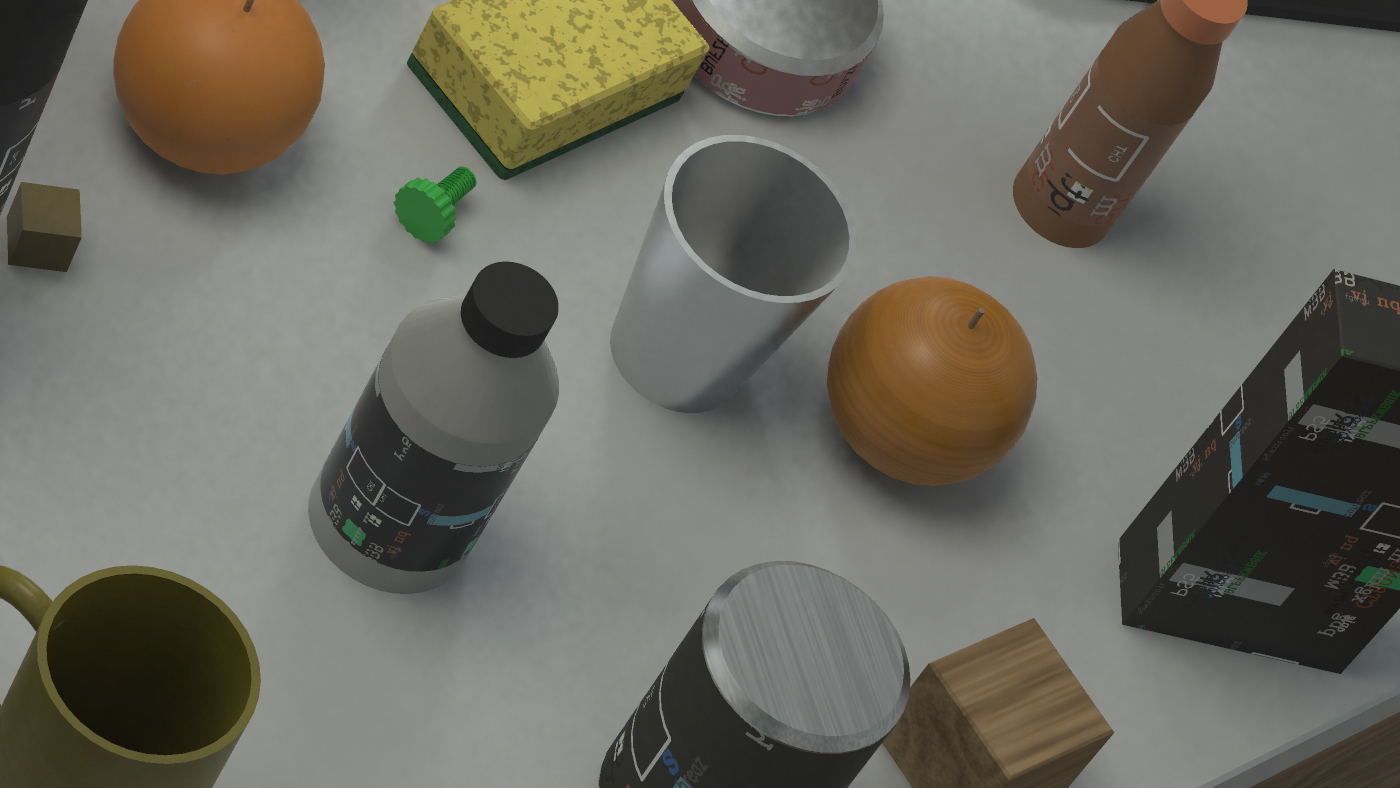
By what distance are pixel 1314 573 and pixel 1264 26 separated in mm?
330

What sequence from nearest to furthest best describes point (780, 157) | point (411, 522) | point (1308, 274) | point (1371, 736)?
1. point (411, 522)
2. point (780, 157)
3. point (1308, 274)
4. point (1371, 736)

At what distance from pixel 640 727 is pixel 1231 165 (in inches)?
17.84

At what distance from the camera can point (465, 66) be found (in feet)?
5.639

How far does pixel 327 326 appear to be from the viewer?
166.1cm

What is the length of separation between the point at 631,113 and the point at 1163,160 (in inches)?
9.41

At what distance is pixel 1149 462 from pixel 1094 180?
0.113 meters

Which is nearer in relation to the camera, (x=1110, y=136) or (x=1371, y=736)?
(x=1110, y=136)

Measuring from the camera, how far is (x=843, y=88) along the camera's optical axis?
1803 mm

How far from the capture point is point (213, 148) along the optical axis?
1642 millimetres

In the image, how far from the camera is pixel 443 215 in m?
1.683

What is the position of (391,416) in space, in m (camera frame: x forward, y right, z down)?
(1.542, -0.104, 0.008)

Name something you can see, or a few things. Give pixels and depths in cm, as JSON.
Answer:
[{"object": "bottle", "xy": [439, 433], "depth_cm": 153.1}, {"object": "block", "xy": [998, 718], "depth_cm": 160.4}]

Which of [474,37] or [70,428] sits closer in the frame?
[70,428]

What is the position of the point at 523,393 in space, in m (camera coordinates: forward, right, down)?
(1.532, -0.059, 0.000)

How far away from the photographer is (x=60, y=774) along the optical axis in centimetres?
141.3

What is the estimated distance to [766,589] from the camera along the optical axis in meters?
1.523

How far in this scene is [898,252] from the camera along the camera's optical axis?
1.783 m
